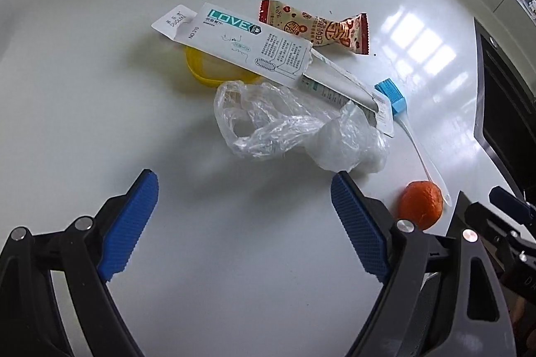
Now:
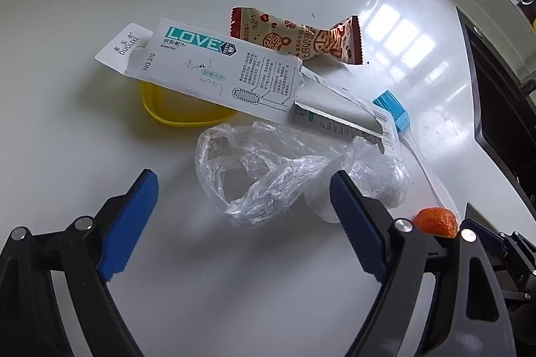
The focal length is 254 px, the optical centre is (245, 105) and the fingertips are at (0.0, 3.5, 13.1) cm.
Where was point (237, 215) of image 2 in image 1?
[242, 147]
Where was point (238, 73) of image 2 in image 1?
[261, 48]
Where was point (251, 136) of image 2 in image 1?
[259, 94]
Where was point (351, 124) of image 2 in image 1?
[349, 97]
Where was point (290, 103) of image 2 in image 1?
[299, 73]
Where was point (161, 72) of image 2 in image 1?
[202, 41]
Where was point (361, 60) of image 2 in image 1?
[367, 51]
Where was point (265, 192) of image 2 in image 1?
[266, 136]
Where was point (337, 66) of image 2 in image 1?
[346, 55]
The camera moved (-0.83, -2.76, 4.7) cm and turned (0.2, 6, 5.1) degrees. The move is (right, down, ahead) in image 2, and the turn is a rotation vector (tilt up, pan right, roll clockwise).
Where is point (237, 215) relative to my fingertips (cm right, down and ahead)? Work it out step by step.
Same point in image 1: (242, 147)
Lens distortion: too large to triangulate
Estimated depth ~ 13.3 cm
Right of the camera ~ -0.4 cm
Down from the camera ~ 6.1 cm
From the fingertips = (right, down, depth) - fingertips = (-0.4, 6.1, 13.3) - (0.0, 3.5, 13.1) = (-0.4, 2.6, 0.2) cm
Between the fingers? no
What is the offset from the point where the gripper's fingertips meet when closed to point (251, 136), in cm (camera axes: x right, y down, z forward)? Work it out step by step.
Same point in image 1: (259, 94)
Lens distortion: small
With the camera's turn undone = (259, 94) rotated by (-0.2, -6, -5.1) degrees = (231, 95)
Shift in y = 95 - 136 = -41 px
Pixels from centre = 95 - 105 = -10 px
Depth = (focal length * move down - pixels from centre * move ahead) / shift = (254 * (-2.76) - (-10) * 4.7) / (-41) = (-701.04 - (-47)) / (-41) = -654.04 / (-41) = 16.0 cm
Right of the camera = (x - centre x) * depth / focal length = (251 - 245) * 16.0 / 254 = 0.4 cm
Down from the camera = (y - centre y) * depth / focal length = (136 - 105) * 16.0 / 254 = 2.0 cm
From the fingertips = (right, down, depth) - fingertips = (0.4, 2.0, 16.0) - (0.0, 3.5, 13.1) = (0.4, -1.5, 2.9) cm
Between the fingers? no
